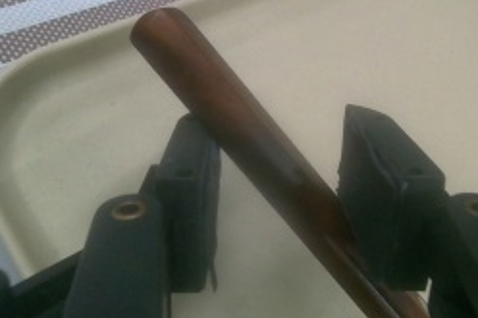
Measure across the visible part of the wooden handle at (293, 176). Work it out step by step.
Real span ~ 1.1 cm
Opposite edges: (268, 198), (308, 164)
Apparent span = sqrt((308 - 268)**2 + (198 - 164)**2) = 52 px
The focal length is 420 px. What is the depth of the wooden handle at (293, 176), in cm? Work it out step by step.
Distance from the camera = focal length * real span / apparent span = 420 * 1.1 / 52 = 8.9 cm
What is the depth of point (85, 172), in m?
0.122
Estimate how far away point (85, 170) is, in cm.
12.2
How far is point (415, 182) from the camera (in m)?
0.072
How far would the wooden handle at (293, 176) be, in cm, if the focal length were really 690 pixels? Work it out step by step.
Distance from the camera = focal length * real span / apparent span = 690 * 1.1 / 52 = 14.6 cm
